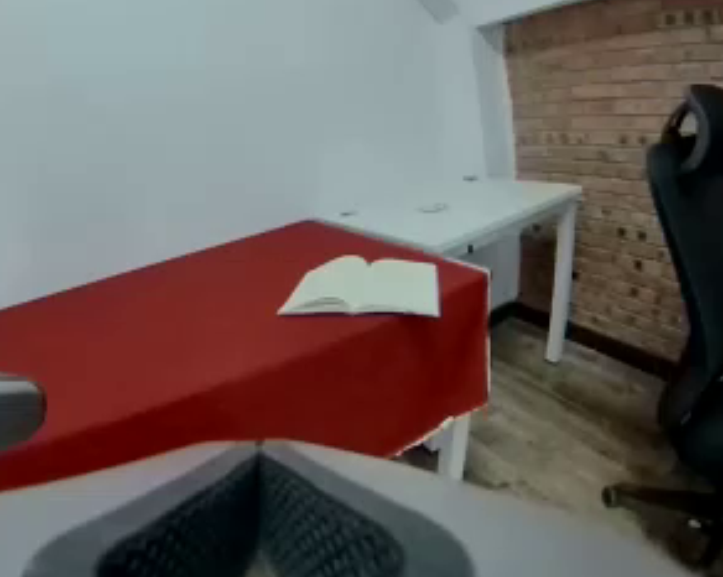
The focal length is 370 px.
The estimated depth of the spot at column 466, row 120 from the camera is 1.641 m.
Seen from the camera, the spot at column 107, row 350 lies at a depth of 0.626 m.
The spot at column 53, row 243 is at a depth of 0.906 m.
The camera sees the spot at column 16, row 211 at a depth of 0.813 m.
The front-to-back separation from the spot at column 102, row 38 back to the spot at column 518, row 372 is 0.865 m.
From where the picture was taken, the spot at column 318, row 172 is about 1.374 m away.
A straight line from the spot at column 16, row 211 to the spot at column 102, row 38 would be 0.629 m long.
